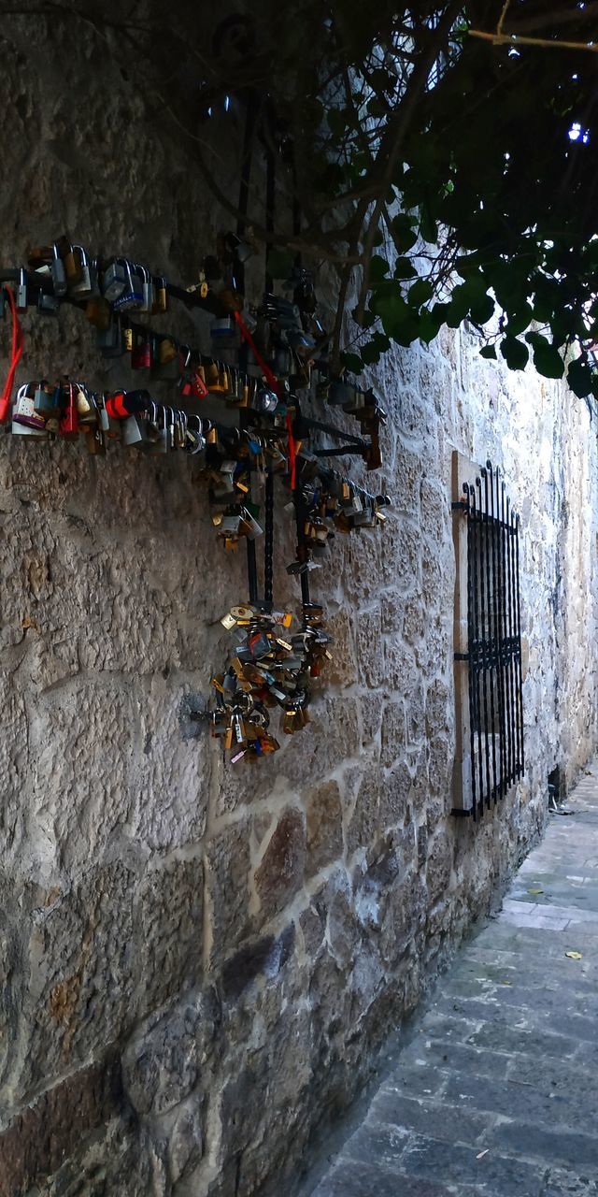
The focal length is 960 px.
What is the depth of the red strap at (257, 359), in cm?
194.4
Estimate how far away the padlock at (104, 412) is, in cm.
141.6
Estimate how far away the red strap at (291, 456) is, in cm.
207.0
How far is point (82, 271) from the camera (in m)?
1.368
